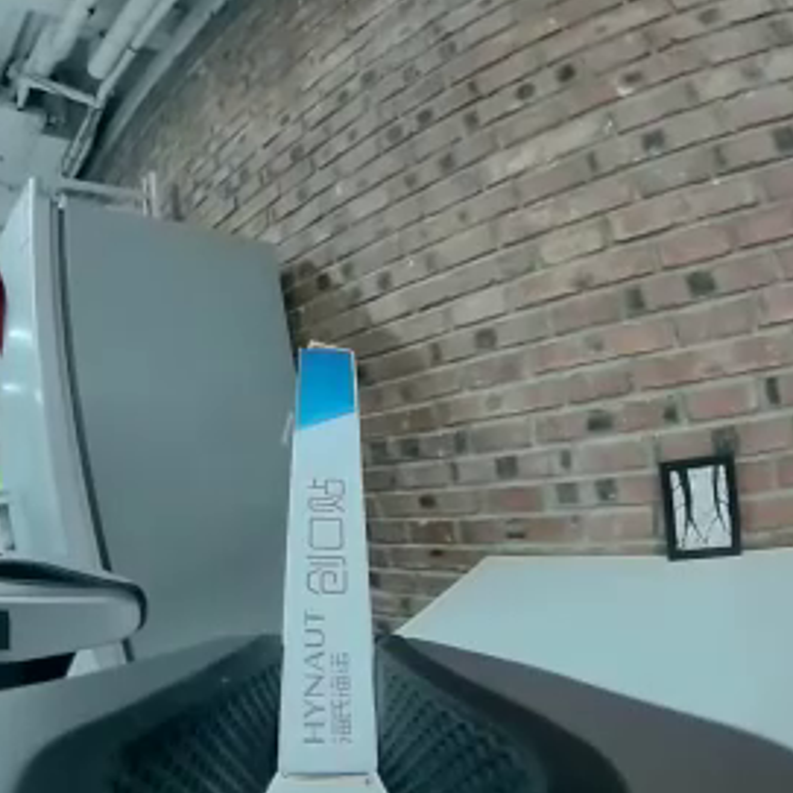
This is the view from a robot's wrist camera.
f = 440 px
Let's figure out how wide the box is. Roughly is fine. 2 centimetres.
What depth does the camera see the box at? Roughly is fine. 11 centimetres.
